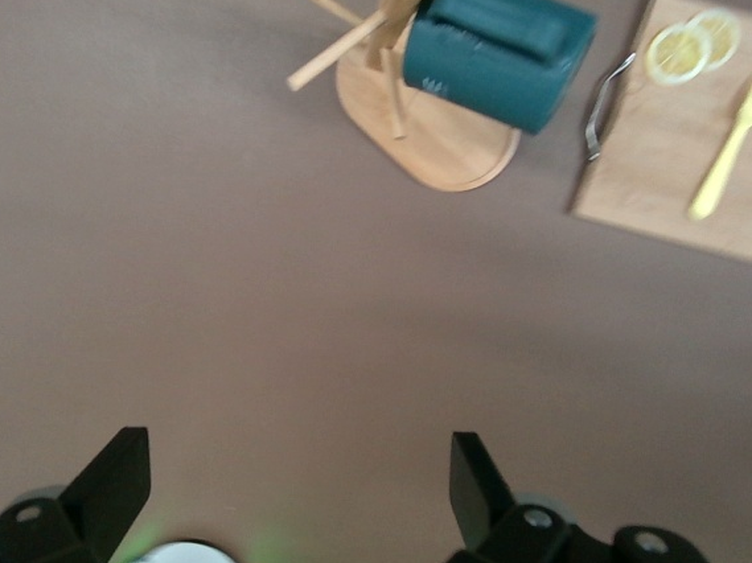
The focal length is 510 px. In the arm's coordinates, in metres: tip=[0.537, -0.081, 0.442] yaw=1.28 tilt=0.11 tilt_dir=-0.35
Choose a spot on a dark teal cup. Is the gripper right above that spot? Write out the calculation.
Dark teal cup: pixel (497, 49)
Going straight down, the gripper lands at: (327, 244)
Error right in the image ≈ 0.108 m
Error up in the image ≈ 0.158 m
Image right, in the arm's axes = (cos(yaw), sin(yaw)) = (cos(1.28), sin(1.28)) = (0.287, 0.958)
Image up, in the arm's axes = (-sin(yaw), cos(yaw)) = (-0.958, 0.287)
Move = error right × image right + error up × image up = 0.108 × (0.287, 0.958) + 0.158 × (-0.958, 0.287) = (-0.120, 0.149) m
Goal = tip + move = (0.537, -0.081) + (-0.120, 0.149) = (0.417, 0.068) m
Distance to move = √((-0.120)² + 0.149²) = 0.191 m
Lined up (within 0.02 m)? 0.191 ≥ 0.02, so no
